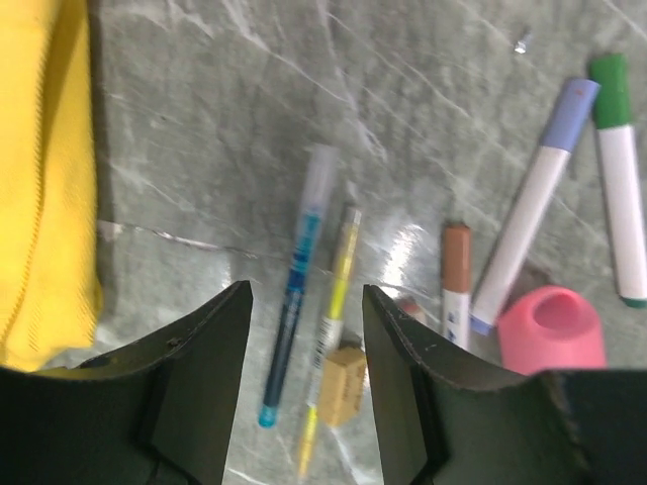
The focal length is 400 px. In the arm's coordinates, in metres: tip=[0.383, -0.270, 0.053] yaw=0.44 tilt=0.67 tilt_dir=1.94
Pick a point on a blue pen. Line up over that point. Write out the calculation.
Blue pen: pixel (294, 323)
Where the gripper would land: (305, 269)
Offset right in the picture ≈ -0.006 m
Offset up in the picture ≈ -0.028 m
Picture right, in the arm's axes = (cos(yaw), sin(yaw)) = (cos(0.44), sin(0.44)) = (0.905, 0.426)
Picture up, in the arm's axes = (-sin(yaw), cos(yaw)) = (-0.426, 0.905)
Move = offset right · picture right + offset up · picture up = -0.006 · (0.905, 0.426) + (-0.028) · (-0.426, 0.905) = (0.006, -0.028) m
Target = tip + move = (0.383, -0.270) + (0.006, -0.028) = (0.389, -0.298) m
Distance to move = √(0.006² + (-0.028)²) = 0.029 m
Lined up before the move (within 0.02 m)? 0.029 ≥ 0.02, so no
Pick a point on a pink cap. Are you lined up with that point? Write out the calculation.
Pink cap: pixel (551, 328)
Where the gripper would land: (305, 269)
Offset right in the picture ≈ 0.104 m
Offset up in the picture ≈ -0.020 m
Picture right, in the arm's axes = (cos(yaw), sin(yaw)) = (cos(0.44), sin(0.44)) = (0.905, 0.426)
Picture up, in the arm's axes = (-sin(yaw), cos(yaw)) = (-0.426, 0.905)
Move = offset right · picture right + offset up · picture up = 0.104 · (0.905, 0.426) + (-0.020) · (-0.426, 0.905) = (0.103, 0.026) m
Target = tip + move = (0.383, -0.270) + (0.103, 0.026) = (0.486, -0.244) m
Distance to move = √(0.103² + 0.026²) = 0.106 m
Lined up (within 0.02 m)? 0.106 ≥ 0.02, so no
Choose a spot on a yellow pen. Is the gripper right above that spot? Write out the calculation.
Yellow pen: pixel (334, 303)
Where the gripper would land: (305, 269)
Offset right in the picture ≈ 0.013 m
Offset up in the picture ≈ -0.017 m
Picture right, in the arm's axes = (cos(yaw), sin(yaw)) = (cos(0.44), sin(0.44)) = (0.905, 0.426)
Picture up, in the arm's axes = (-sin(yaw), cos(yaw)) = (-0.426, 0.905)
Move = offset right · picture right + offset up · picture up = 0.013 · (0.905, 0.426) + (-0.017) · (-0.426, 0.905) = (0.019, -0.010) m
Target = tip + move = (0.383, -0.270) + (0.019, -0.010) = (0.402, -0.280) m
Distance to move = √(0.019² + (-0.010)²) = 0.021 m
Lined up (within 0.02 m)? 0.021 ≥ 0.02, so no
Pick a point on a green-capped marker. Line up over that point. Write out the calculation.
Green-capped marker: pixel (617, 172)
Where the gripper would land: (305, 269)
Offset right in the picture ≈ 0.144 m
Offset up in the picture ≈ 0.045 m
Picture right, in the arm's axes = (cos(yaw), sin(yaw)) = (cos(0.44), sin(0.44)) = (0.905, 0.426)
Picture up, in the arm's axes = (-sin(yaw), cos(yaw)) = (-0.426, 0.905)
Move = offset right · picture right + offset up · picture up = 0.144 · (0.905, 0.426) + 0.045 · (-0.426, 0.905) = (0.111, 0.102) m
Target = tip + move = (0.383, -0.270) + (0.111, 0.102) = (0.494, -0.168) m
Distance to move = √(0.111² + 0.102²) = 0.151 m
Lined up before the move (within 0.02 m)? 0.151 ≥ 0.02, so no
